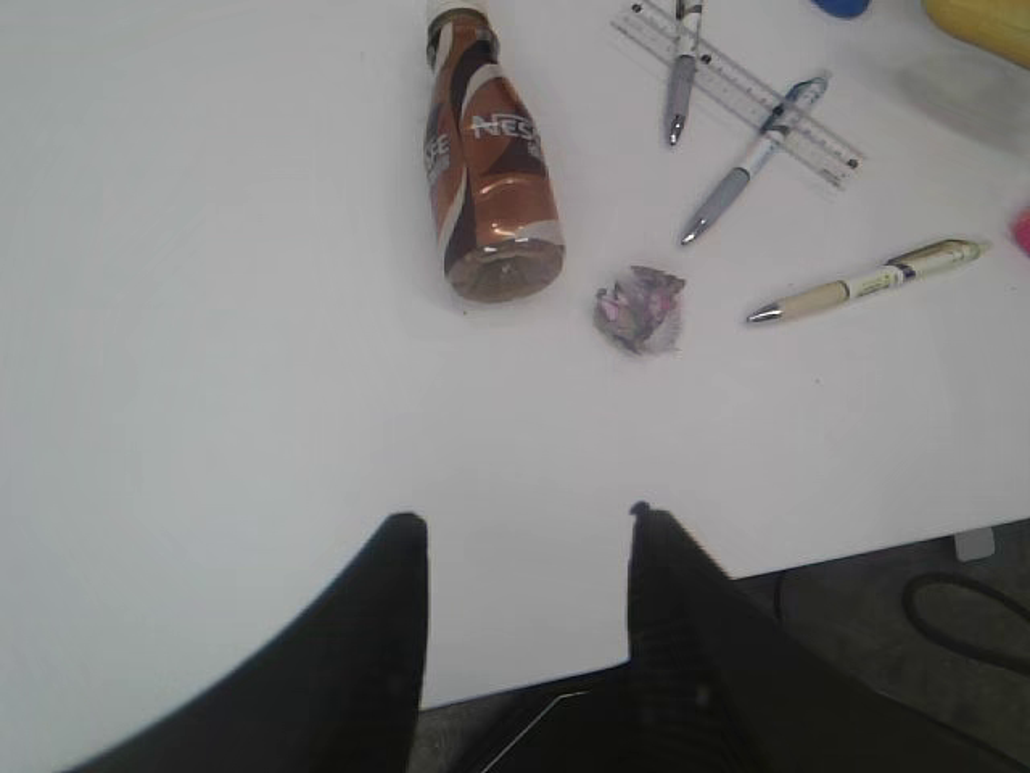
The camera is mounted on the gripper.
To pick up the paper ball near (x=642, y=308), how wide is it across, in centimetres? 4.2 centimetres
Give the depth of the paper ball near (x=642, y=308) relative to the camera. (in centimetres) 37.8 centimetres
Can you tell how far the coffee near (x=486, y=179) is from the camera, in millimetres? 349 millimetres
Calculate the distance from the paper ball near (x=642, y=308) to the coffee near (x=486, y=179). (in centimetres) 9.6 centimetres
